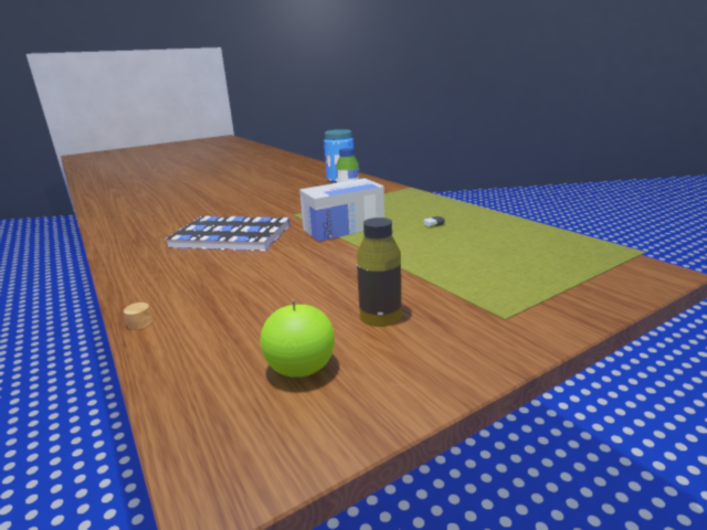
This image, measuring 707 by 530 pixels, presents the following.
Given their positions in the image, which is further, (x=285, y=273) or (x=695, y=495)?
(x=695, y=495)

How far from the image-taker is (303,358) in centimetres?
39.6

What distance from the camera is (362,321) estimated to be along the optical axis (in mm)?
510

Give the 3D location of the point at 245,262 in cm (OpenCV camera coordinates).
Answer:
(-15.9, -0.4, 68.5)

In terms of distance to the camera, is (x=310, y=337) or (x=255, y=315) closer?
(x=310, y=337)

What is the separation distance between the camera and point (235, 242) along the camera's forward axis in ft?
2.393

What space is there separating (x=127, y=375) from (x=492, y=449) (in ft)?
3.249

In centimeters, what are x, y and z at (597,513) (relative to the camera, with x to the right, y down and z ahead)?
(52.3, 53.4, 99.5)

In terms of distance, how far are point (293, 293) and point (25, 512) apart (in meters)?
0.991

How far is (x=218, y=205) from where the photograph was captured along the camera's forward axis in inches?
38.33

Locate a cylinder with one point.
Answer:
[137,316]

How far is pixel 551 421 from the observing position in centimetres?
125.1

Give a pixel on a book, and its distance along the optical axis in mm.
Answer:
(229, 233), 759 mm

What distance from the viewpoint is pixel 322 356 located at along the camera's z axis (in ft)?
1.329

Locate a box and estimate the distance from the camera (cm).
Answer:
[340, 208], 74.2 cm

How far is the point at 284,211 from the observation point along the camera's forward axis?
91.3 centimetres

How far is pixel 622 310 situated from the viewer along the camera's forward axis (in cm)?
50.6

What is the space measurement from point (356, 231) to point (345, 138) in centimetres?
38.0

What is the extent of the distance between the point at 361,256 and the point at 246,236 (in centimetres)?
32.0

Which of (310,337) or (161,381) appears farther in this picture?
(161,381)

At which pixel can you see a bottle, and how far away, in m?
(347,166), 0.953 m
